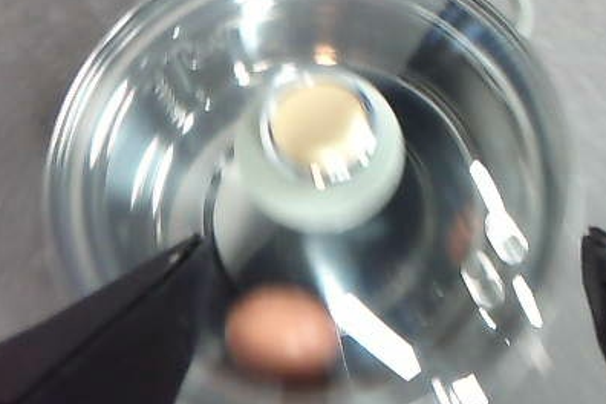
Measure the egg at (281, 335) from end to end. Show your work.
True size ≈ 5.4 cm
Edges: (225, 335), (337, 335)
Size in the image = 337 − 225 = 112 px
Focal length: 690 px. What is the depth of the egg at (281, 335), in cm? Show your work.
Depth = focal length × true size / size in the image = 690 × 5.4 / 112 = 33.3 cm
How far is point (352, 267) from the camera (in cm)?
41.7
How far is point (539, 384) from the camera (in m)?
0.431
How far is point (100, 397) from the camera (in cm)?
9.2
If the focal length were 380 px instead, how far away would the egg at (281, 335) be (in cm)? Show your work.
Depth = focal length × true size / size in the image = 380 × 5.4 / 112 = 18.3 cm
